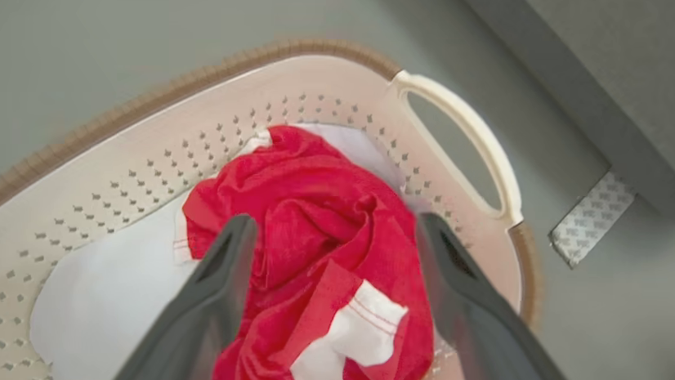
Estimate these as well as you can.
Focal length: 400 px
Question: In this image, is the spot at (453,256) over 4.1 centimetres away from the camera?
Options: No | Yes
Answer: Yes

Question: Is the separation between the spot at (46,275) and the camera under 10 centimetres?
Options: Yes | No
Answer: No

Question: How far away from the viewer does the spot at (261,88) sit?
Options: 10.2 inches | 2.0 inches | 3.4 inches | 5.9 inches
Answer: 10.2 inches

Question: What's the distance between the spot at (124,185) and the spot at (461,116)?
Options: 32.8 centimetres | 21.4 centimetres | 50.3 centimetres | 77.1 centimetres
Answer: 21.4 centimetres

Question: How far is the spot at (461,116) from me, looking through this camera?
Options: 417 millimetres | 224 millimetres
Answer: 224 millimetres

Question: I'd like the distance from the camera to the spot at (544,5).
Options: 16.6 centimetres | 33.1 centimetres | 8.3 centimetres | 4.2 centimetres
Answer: 33.1 centimetres

